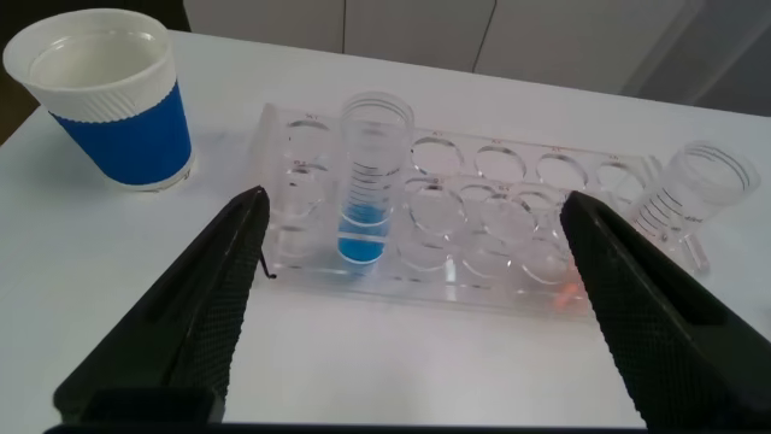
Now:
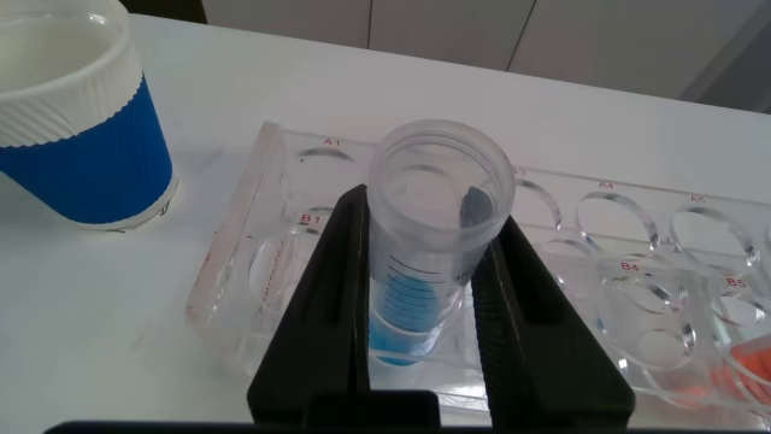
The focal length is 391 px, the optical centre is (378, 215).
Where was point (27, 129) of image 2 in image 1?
[109, 110]
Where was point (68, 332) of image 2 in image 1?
[124, 259]
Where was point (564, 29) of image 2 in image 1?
[520, 34]
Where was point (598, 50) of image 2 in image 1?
[549, 52]
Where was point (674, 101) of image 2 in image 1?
[581, 93]
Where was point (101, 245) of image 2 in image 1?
[141, 201]
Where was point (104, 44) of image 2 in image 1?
[153, 53]
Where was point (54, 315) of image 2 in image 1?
[113, 248]
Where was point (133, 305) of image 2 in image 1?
[169, 241]
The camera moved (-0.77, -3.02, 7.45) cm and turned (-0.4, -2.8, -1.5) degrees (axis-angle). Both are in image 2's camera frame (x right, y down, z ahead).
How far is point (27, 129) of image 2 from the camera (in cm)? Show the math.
In image 1: (109, 110)
Lens distortion: small
With the camera's turn undone = (109, 110) rotated by (0.4, 2.8, 1.5) degrees = (139, 104)
Disparity in x = 139 - 27 = 112 px
Pixels from centre = 139 - 378 = -239 px
Depth = (focal length · move right - pixels from centre · move ahead) / disparity = (391 · (-0.77) - (-239) · 7.45) / 112 = (-301.07 - (-1780.55)) / 112 = 1479.48 / 112 = 13.2 cm
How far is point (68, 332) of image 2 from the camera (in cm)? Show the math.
In image 1: (124, 259)
Lens distortion: small
With the camera's turn undone = (124, 259) rotated by (0.4, 2.8, 1.5) degrees = (150, 249)
Disparity in y = 249 - 332 = -83 px
Pixels from centre = 249 - 215 = 34 px
Depth = (focal length · move down - pixels from centre · move ahead) / disparity = (391 · (-3.02) - 34 · 7.45) / (-83) = (-1180.82 - 253.3) / (-83) = -1434.12 / (-83) = 17.3 cm
